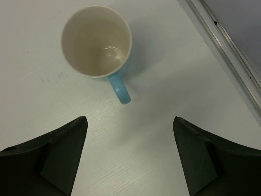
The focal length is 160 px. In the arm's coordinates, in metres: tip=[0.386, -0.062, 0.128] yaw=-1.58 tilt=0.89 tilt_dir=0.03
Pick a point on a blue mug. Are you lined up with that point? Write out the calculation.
Blue mug: at (96, 41)
Spot straight below the gripper: (134, 112)
Offset right in the image ≈ -0.053 m
Offset up in the image ≈ 0.108 m
Image right, in the arm's axes = (cos(yaw), sin(yaw)) = (cos(-1.58), sin(-1.58)) = (-0.009, -1.000)
Image up, in the arm's axes = (-sin(yaw), cos(yaw)) = (1.000, -0.009)
Move = offset right × image right + offset up × image up = -0.053 × (-0.009, -1.000) + 0.108 × (1.000, -0.009) = (0.108, 0.052) m
New position = tip + move = (0.386, -0.062) + (0.108, 0.052) = (0.494, -0.010) m
Distance to move = √(0.108² + 0.052²) = 0.120 m
Lined up (within 0.02 m)? 0.120 ≥ 0.02, so no
